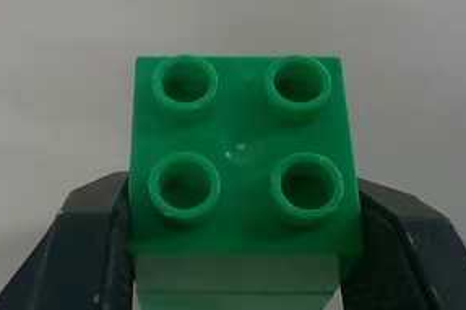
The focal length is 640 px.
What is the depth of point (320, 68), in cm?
9.1
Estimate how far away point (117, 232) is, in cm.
7.7
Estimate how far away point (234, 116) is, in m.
0.090
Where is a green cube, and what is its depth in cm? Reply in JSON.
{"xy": [242, 171], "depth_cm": 8.7}
